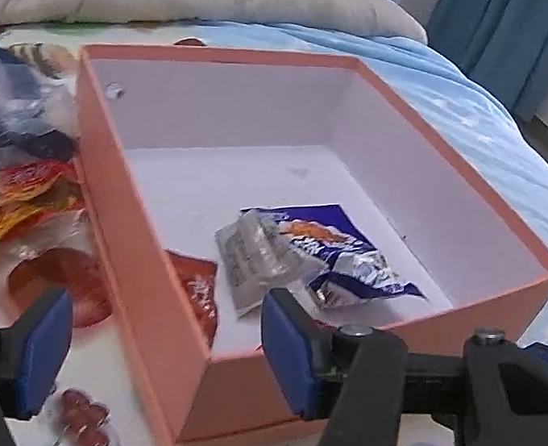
Q: So how far away from us is pixel 366,401 in this picture? Answer in millimetres. Tell me briefly.
A: 84mm.
Q: So how far away from us is pixel 62,131 in this picture? Answer in millimetres. Tell me briefly.
A: 499mm.
Q: So how far away from us is pixel 89,11 in this picture? Answer in millimetres. Tell me briefly.
A: 747mm.
Q: So how far away from us is pixel 475,59 in this picture? Answer in millimetres. Tell me briefly.
A: 2416mm.
